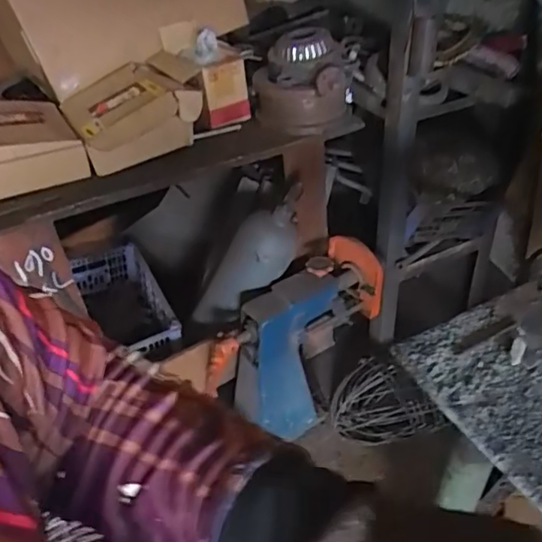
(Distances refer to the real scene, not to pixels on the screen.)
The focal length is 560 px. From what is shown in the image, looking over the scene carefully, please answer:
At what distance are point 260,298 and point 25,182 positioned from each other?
56.6cm

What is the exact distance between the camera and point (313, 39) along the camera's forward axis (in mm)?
1226

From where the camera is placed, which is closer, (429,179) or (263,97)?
(263,97)

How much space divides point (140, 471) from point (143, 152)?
0.94m

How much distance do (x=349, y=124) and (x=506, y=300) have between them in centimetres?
75.2

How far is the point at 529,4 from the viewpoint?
1281mm

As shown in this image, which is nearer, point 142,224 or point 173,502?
point 173,502

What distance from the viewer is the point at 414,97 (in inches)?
47.88

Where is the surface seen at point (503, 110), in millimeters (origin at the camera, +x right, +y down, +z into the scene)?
(527, -364, 1282)

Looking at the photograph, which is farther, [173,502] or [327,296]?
[327,296]

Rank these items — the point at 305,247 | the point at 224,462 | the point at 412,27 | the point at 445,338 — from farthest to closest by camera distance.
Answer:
1. the point at 305,247
2. the point at 412,27
3. the point at 445,338
4. the point at 224,462

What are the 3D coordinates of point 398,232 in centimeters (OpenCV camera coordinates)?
(31.9, -9.7, 141.9)

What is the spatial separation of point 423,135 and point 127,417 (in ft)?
4.02

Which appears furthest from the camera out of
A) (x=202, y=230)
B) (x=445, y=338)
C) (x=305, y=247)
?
(x=202, y=230)

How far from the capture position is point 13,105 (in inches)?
46.81

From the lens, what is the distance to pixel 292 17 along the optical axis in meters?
1.70

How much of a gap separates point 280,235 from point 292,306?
166mm

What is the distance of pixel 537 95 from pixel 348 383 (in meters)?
0.87

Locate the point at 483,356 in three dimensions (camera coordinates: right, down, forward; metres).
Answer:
(0.206, 0.082, 0.546)

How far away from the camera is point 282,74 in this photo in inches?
46.79

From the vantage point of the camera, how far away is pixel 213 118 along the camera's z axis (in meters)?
1.29

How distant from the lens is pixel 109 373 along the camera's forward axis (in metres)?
0.31

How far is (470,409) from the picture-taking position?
1.641 ft
